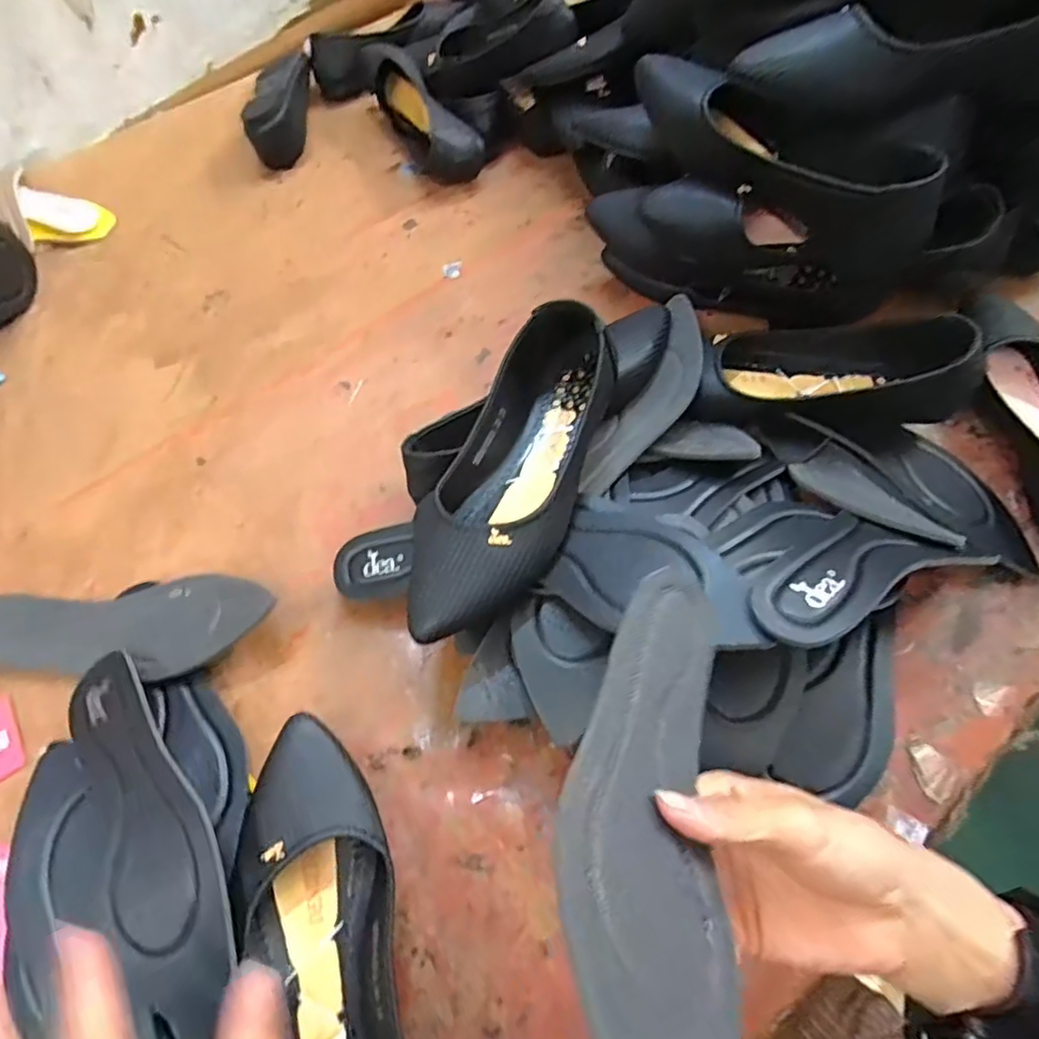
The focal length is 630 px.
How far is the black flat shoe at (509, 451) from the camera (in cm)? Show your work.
Opposite edges: (603, 323), (418, 644)
Real size across the view ≈ 24.9 cm
Size in the image = √((603 - 418)² + (644 - 323)²) = 370 px
Depth = focal length · real size / size in the image = 630 · 24.9 / 370 = 42.4 cm
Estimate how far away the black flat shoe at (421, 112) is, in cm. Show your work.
Opposite edges: (372, 53), (479, 174)
Real size across the view ≈ 19.7 cm
Size in the image = √((479 - 372)² + (174 - 53)²) = 162 px
Depth = focal length · real size / size in the image = 630 · 19.7 / 162 = 76.6 cm
